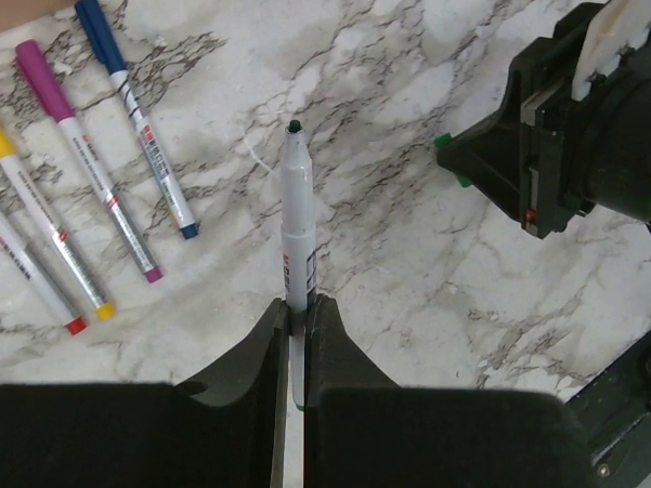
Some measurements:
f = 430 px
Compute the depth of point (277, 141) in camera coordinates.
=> Maybe 27.3 centimeters.
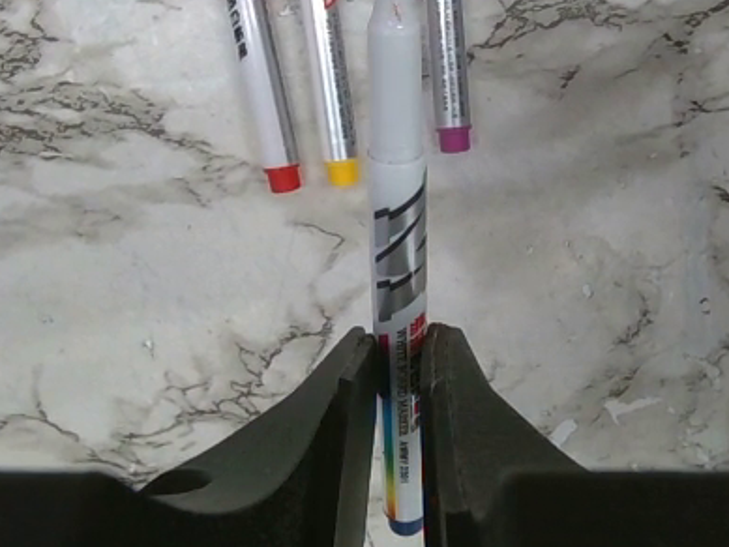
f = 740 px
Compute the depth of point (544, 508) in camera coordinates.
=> Maybe 3.3 centimeters.
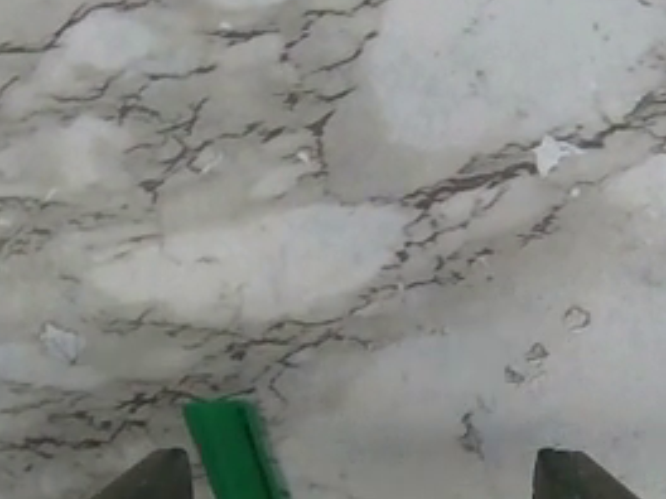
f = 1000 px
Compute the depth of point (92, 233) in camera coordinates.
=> Maybe 24.0 centimeters.
